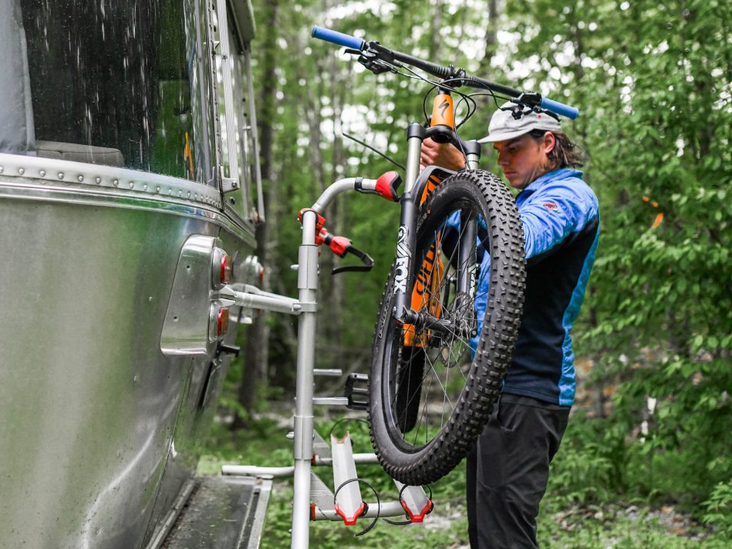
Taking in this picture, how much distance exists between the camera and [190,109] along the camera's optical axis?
2516 mm

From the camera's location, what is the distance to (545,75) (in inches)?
304

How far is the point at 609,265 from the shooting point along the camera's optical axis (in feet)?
18.7

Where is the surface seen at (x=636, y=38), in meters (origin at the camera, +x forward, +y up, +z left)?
(6.15, 1.84, -2.11)

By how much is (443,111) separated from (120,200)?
1412 mm

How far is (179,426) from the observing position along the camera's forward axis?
2686 millimetres

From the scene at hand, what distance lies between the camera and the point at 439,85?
9.89 feet

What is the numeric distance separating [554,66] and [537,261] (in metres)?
5.63

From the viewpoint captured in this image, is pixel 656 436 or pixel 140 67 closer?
pixel 140 67

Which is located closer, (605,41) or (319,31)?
(319,31)

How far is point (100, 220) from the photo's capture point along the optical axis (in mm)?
2085

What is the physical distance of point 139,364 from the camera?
7.34 ft

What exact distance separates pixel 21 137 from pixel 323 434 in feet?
17.2

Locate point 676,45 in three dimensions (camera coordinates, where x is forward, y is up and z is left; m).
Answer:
(5.33, 1.55, -2.10)

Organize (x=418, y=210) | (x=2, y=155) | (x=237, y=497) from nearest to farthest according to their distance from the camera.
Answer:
(x=2, y=155)
(x=418, y=210)
(x=237, y=497)

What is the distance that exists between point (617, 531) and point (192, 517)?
2963 millimetres

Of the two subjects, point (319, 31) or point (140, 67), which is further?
point (319, 31)

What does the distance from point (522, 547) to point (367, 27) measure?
33.9 ft

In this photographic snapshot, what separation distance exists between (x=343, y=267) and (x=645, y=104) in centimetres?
306

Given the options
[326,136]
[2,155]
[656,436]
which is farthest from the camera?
[326,136]

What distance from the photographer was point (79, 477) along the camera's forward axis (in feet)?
7.02

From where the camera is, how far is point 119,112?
7.40ft

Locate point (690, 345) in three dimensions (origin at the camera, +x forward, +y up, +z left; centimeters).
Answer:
(523, -48, -217)
